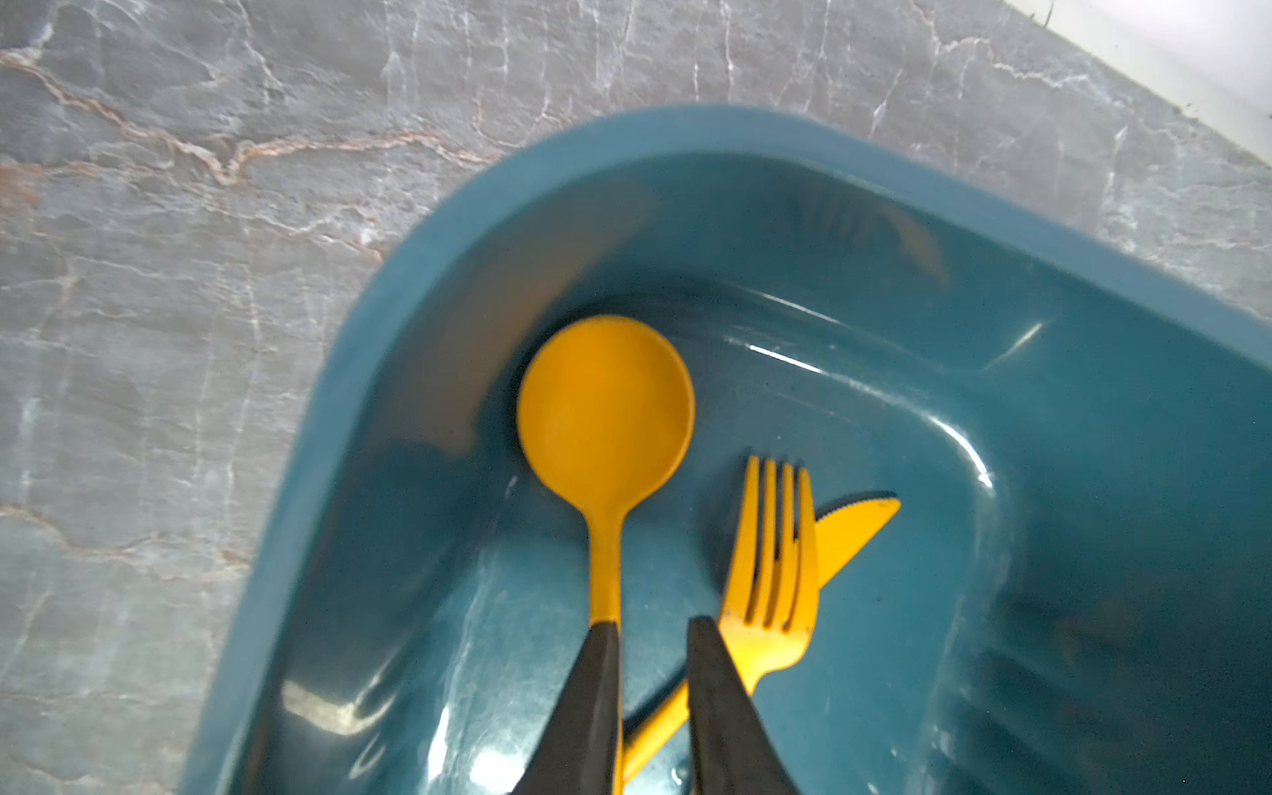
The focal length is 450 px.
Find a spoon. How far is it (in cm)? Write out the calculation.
Location: (607, 390)
Opposite edges: (520, 437), (657, 488)
Span in pixels = √((657 − 520)² + (488 − 437)²) = 146 px
Actual span ≈ 3.4 cm
Distance from the camera = focal length × actual span ÷ span in pixels = 450 × 3.4 ÷ 146 = 10.5 cm
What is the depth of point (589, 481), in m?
0.11
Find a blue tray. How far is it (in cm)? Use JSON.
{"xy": [1017, 440], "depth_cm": 10.9}
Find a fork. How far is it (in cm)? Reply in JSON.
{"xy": [770, 597], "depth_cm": 11.0}
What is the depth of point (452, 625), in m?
0.11
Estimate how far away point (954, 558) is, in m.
0.12
